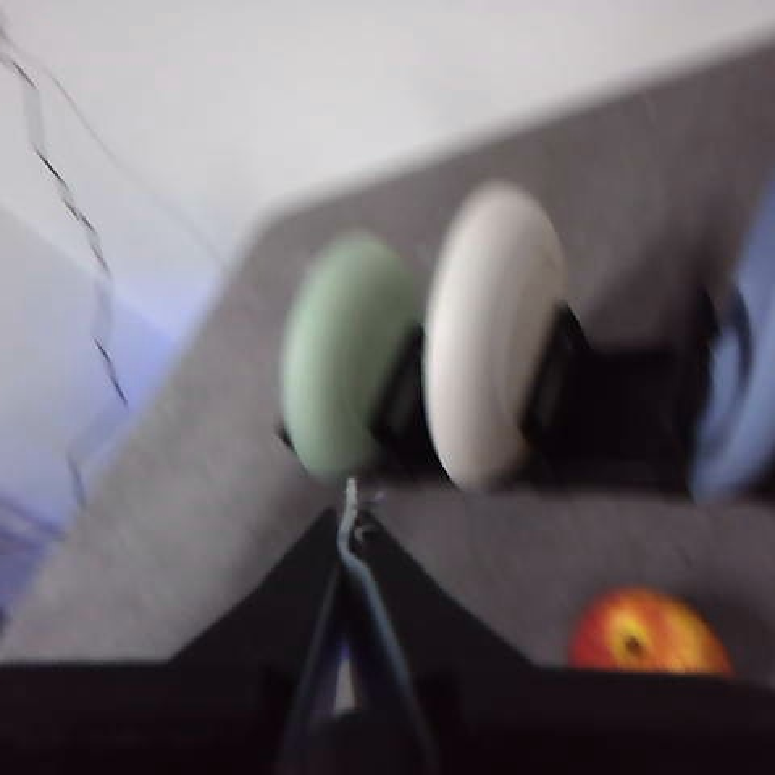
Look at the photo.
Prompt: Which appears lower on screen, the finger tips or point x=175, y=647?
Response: point x=175, y=647

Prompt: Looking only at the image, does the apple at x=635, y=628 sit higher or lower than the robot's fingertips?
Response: lower

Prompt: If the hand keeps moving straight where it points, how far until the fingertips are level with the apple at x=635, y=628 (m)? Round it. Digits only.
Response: 0.18

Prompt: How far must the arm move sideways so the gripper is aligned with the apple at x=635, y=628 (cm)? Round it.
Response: right: 14

